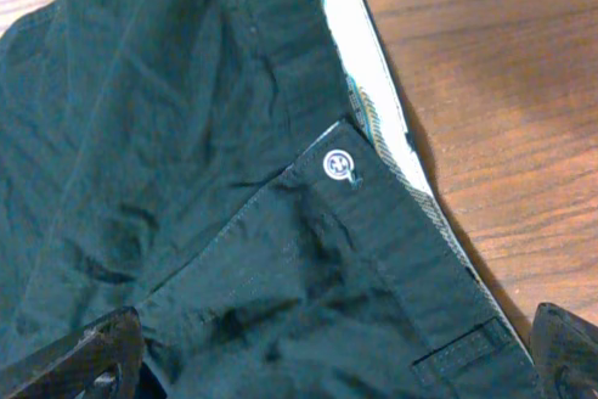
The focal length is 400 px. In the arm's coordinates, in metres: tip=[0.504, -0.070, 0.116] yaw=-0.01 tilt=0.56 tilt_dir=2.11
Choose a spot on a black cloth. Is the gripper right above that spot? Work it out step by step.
Black cloth: at (148, 111)
Spot straight below the gripper: (405, 268)
Offset right in the image: about -0.175 m
Offset up in the image: about 0.097 m
Image right, in the arm's axes = (cos(yaw), sin(yaw)) = (cos(-0.01), sin(-0.01)) = (1.000, -0.010)
Image up, in the arm's axes = (-sin(yaw), cos(yaw)) = (0.010, 1.000)
Move = offset right * image right + offset up * image up = -0.175 * (1.000, -0.010) + 0.097 * (0.010, 1.000) = (-0.174, 0.099) m
Goal = tip + move = (0.504, -0.070) + (-0.174, 0.099) = (0.330, 0.029) m
Distance to move = sqrt((-0.174)^2 + 0.099^2) = 0.200 m
Lined up (within 0.02 m)? 0.200 >= 0.02, so no
